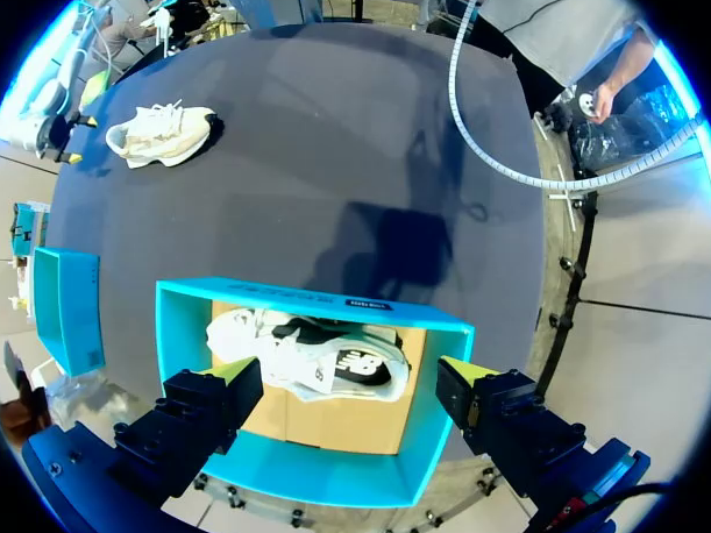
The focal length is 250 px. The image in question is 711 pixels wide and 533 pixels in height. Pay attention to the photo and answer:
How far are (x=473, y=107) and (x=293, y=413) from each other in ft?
2.202

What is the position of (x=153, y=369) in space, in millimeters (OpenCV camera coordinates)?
(-438, 224, 363)

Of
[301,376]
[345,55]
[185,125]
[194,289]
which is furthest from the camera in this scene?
[345,55]

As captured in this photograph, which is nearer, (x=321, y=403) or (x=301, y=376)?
(x=301, y=376)

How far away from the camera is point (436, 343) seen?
32.3 centimetres

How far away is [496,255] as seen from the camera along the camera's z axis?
14.82 inches

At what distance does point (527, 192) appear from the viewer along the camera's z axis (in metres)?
0.380

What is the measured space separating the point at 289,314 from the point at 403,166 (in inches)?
11.39

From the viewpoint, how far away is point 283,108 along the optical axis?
0.375 metres

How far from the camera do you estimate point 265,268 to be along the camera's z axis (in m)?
0.370

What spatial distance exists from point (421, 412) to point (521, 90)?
0.736m

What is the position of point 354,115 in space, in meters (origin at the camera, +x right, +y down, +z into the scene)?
(-0.001, -0.266, 0.376)

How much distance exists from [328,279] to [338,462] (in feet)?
1.054

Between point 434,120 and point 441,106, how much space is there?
0.044 m

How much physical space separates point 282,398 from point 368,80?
60.3 centimetres

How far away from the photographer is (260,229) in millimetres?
371

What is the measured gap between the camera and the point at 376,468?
318mm

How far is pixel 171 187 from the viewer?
0.369 meters

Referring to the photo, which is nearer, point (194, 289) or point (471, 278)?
point (194, 289)

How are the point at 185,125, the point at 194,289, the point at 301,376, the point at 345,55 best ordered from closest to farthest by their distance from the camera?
the point at 194,289 < the point at 301,376 < the point at 185,125 < the point at 345,55

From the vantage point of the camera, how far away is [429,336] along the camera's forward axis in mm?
356

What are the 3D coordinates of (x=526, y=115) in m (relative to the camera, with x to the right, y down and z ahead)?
(0.396, -0.347, 0.384)

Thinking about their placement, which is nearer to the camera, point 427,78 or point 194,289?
point 194,289
